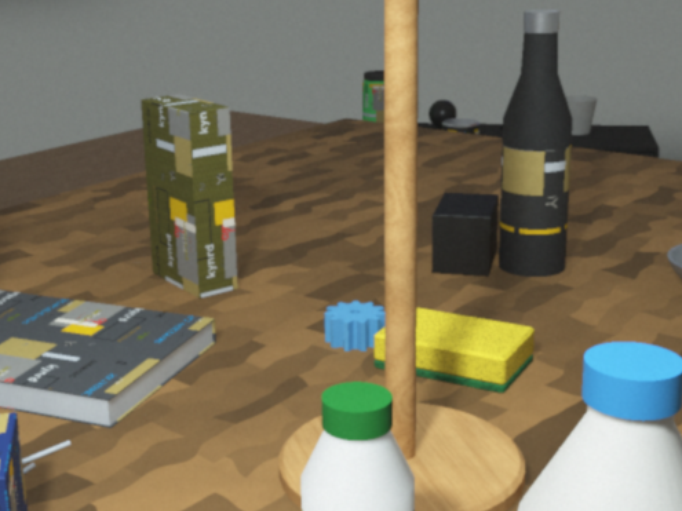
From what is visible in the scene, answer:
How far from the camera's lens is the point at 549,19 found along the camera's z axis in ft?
3.065

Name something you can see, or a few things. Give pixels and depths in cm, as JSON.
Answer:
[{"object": "book", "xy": [59, 353], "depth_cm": 78.2}, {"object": "bottle", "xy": [536, 157], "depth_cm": 95.6}]

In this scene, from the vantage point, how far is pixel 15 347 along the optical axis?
0.792 m

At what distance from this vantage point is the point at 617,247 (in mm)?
1069

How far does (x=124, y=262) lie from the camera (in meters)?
1.045

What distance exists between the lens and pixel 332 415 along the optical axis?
1.491ft

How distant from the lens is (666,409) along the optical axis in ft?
1.102

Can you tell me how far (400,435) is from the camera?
63.8 centimetres
